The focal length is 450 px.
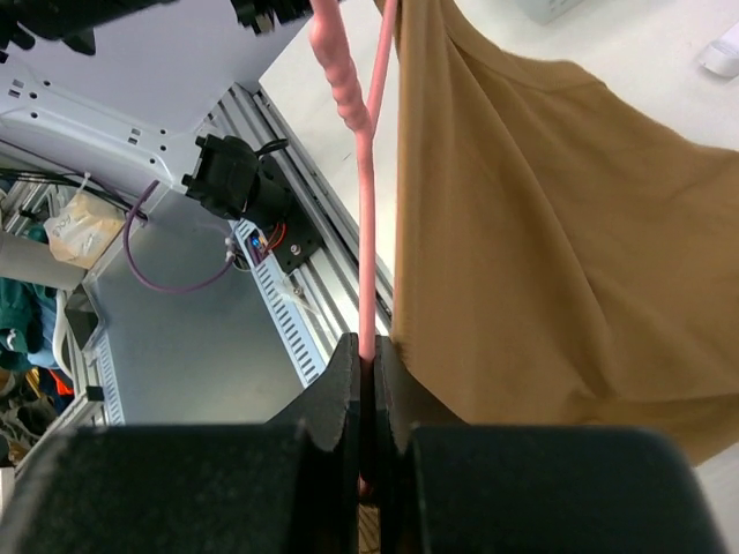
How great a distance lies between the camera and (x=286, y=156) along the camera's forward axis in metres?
0.664

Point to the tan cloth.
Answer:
(543, 232)

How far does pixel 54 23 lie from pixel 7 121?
0.281 m

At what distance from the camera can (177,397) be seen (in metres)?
0.658

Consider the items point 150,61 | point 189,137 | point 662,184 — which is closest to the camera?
point 662,184

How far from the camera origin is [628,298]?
1.171 feet

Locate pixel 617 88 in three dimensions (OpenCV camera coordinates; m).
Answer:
(0.232, -0.185, 0.426)

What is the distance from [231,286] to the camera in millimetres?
655

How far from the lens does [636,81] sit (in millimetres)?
416

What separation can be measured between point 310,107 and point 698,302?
541 millimetres

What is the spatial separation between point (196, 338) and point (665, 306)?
23.15 inches

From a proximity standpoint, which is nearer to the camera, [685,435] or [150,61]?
[685,435]

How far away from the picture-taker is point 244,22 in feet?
0.745

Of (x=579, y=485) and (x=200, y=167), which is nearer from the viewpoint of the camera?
(x=579, y=485)

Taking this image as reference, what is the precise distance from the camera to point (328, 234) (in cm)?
57.6

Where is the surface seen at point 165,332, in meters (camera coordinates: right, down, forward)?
(-0.331, 0.081, 0.715)

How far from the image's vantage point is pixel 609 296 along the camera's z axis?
0.361 meters

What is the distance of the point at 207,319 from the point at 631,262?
21.67 inches
